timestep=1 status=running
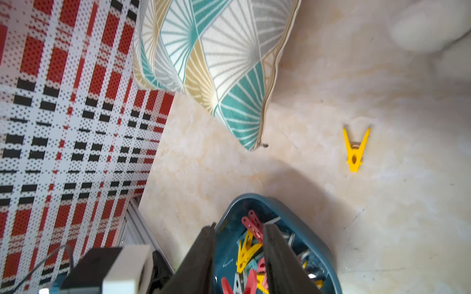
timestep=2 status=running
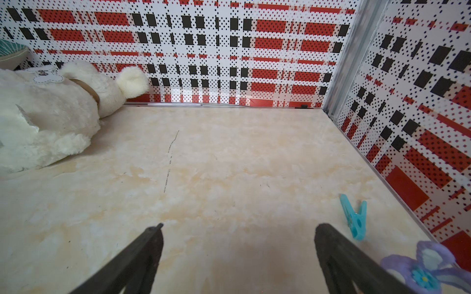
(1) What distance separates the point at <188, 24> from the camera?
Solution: 388 millimeters
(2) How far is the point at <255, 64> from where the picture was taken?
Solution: 438 millimeters
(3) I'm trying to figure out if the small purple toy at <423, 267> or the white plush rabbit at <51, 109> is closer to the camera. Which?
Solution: the small purple toy
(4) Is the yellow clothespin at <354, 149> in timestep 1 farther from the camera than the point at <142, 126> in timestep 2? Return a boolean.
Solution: false
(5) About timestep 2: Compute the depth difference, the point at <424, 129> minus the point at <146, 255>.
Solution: 178 millimeters
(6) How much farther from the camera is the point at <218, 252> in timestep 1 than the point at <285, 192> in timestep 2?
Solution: 48 millimeters
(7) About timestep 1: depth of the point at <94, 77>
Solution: 392 millimeters
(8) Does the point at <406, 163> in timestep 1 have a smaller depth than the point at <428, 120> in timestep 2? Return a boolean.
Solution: true
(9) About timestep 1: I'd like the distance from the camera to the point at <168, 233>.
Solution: 423 millimeters
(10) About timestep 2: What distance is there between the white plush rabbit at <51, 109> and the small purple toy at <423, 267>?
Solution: 450 millimeters
